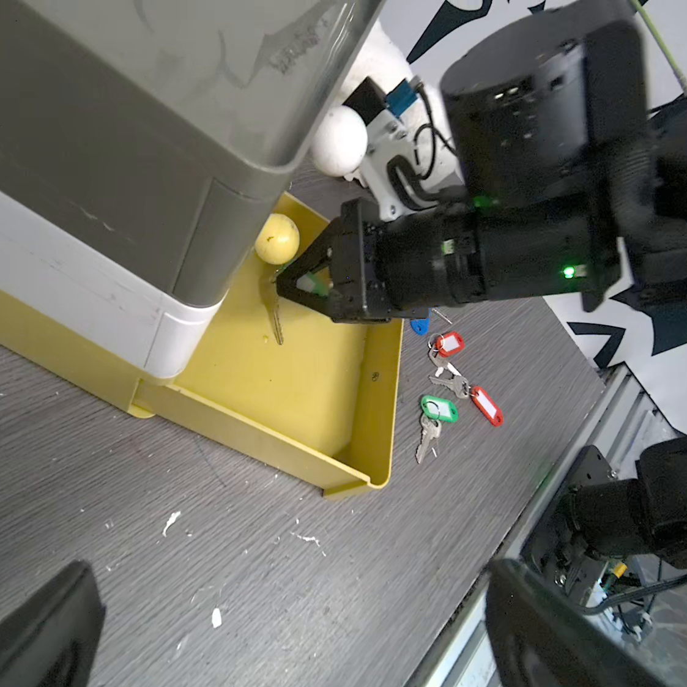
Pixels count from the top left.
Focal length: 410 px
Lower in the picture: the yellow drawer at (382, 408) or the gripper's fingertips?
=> the gripper's fingertips
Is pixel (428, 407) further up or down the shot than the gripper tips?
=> up
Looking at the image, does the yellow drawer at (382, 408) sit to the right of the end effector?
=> yes
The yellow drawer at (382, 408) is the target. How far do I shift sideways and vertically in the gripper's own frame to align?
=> 3.1 inches right and 3.8 inches down
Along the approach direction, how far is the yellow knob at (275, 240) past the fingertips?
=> 7.3 inches
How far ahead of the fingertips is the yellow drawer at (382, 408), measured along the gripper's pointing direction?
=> 8.3 inches
